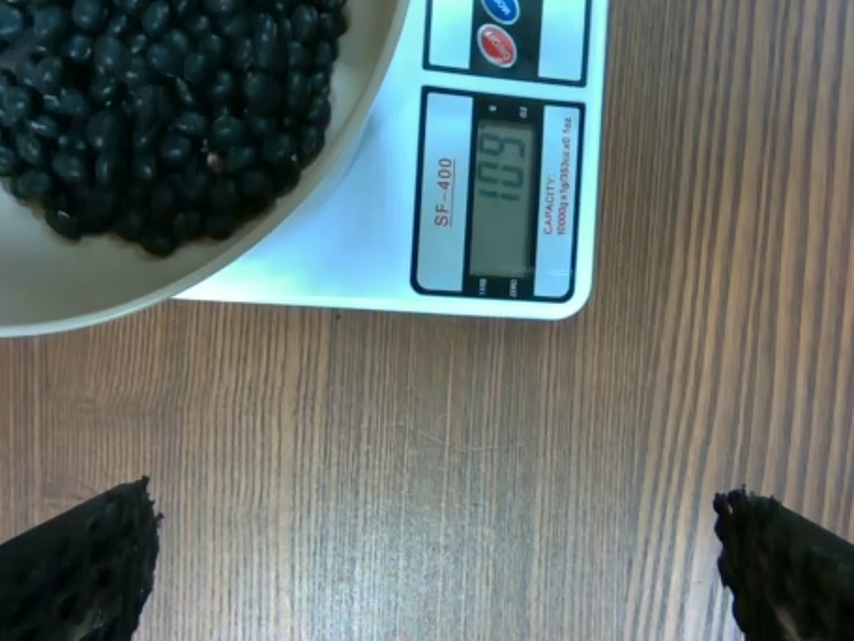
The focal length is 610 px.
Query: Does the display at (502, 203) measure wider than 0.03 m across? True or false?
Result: False.
